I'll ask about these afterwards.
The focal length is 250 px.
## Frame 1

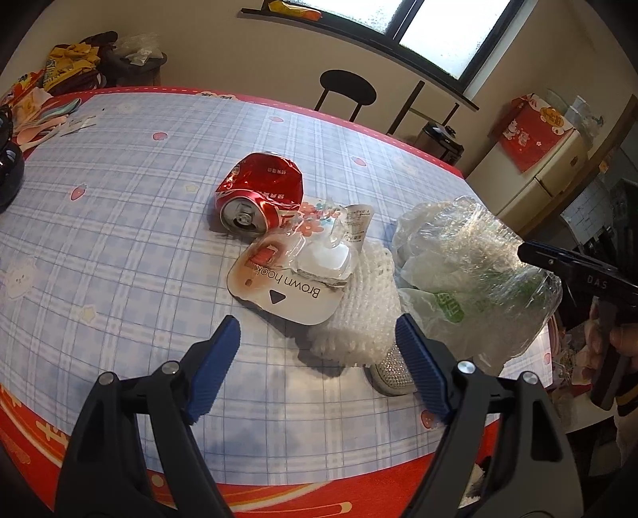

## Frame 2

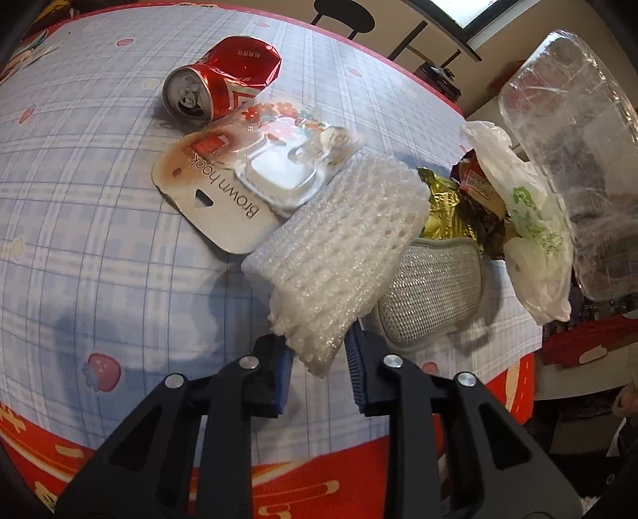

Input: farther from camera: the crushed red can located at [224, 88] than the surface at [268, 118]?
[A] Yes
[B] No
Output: B
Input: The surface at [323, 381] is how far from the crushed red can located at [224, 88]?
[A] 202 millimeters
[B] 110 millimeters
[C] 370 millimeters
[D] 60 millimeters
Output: A
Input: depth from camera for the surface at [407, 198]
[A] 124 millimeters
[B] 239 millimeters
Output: A
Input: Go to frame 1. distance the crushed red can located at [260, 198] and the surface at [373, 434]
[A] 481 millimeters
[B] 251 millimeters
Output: B
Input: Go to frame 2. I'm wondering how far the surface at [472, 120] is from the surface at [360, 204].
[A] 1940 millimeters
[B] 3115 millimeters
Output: A
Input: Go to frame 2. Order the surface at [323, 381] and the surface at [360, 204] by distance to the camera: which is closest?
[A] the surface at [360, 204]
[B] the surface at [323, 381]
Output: A
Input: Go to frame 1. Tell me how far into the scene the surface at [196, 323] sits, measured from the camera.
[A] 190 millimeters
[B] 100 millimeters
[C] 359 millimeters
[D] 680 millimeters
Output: A
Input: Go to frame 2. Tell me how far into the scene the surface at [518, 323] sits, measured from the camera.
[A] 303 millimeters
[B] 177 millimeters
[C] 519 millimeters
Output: A
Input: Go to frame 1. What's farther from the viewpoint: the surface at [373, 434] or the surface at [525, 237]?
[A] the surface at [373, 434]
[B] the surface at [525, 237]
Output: B
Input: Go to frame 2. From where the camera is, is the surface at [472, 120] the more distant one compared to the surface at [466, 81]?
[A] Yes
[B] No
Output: A
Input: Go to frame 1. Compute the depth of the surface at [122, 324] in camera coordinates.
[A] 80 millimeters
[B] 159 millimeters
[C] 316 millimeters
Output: B
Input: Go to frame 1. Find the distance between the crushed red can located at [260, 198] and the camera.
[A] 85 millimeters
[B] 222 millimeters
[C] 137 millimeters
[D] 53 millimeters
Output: B
